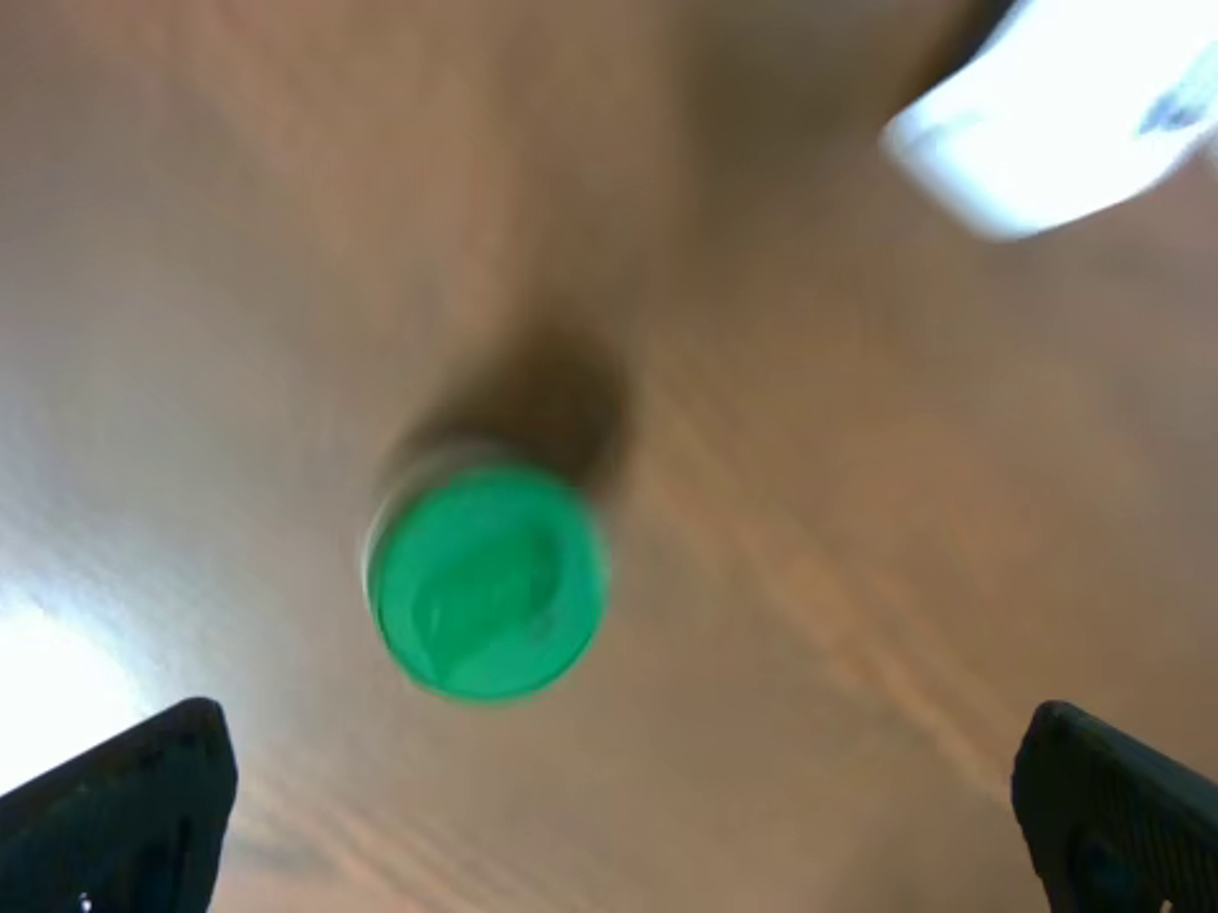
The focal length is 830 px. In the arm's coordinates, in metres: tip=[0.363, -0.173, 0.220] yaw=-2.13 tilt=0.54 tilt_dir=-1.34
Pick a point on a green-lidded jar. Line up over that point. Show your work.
Green-lidded jar: pixel (485, 556)
Where the gripper would land: (402, 530)
Offset right in the picture ≈ 0.021 m
Offset up in the picture ≈ -0.007 m
Picture right, in the arm's axes = (cos(yaw), sin(yaw)) = (cos(-2.13), sin(-2.13)) = (-0.531, -0.848)
Picture up, in the arm's axes = (-sin(yaw), cos(yaw)) = (0.848, -0.531)
Move = offset right × picture right + offset up × picture up = 0.021 × (-0.531, -0.848) + (-0.007) × (0.848, -0.531) = (-0.017, -0.014) m
Goal = tip + move = (0.363, -0.173) + (-0.017, -0.014) = (0.346, -0.187) m
Length of the move = √((-0.017)² + (-0.014)²) = 0.022 m
Lined up before moving (within 0.02 m)? 0.022 ≥ 0.02, so no
